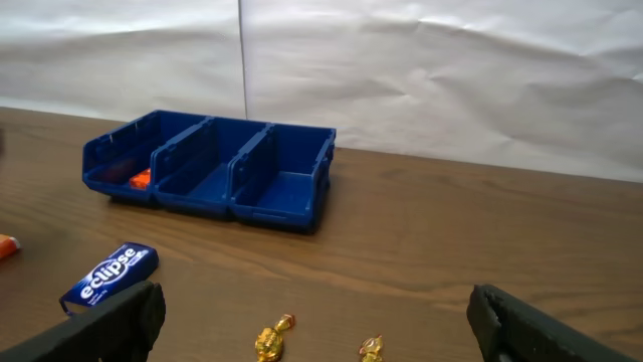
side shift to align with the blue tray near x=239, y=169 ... Left by 97 millimeters
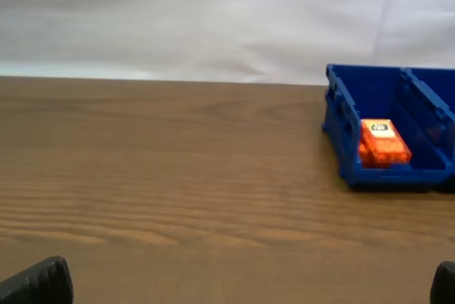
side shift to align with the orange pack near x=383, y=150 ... Right by 124 millimeters
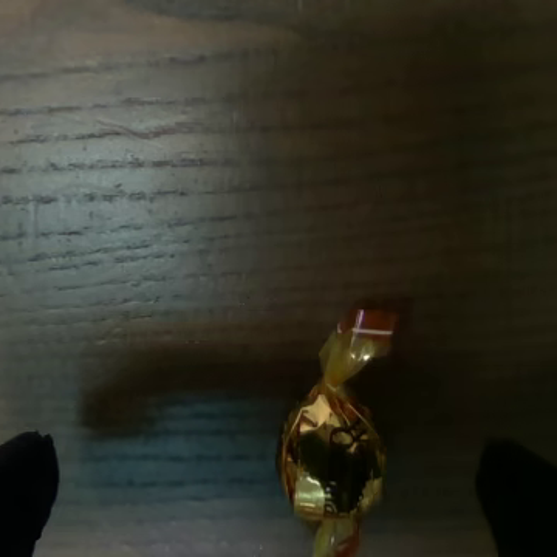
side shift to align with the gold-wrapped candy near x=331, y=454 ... Right by 11 millimeters
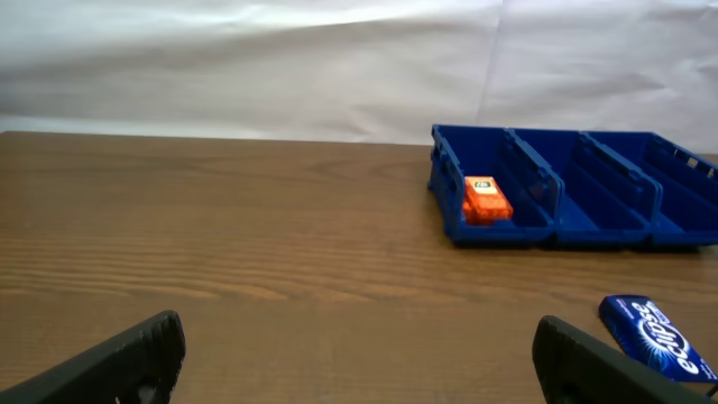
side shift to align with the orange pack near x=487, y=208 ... Right by 124 millimeters
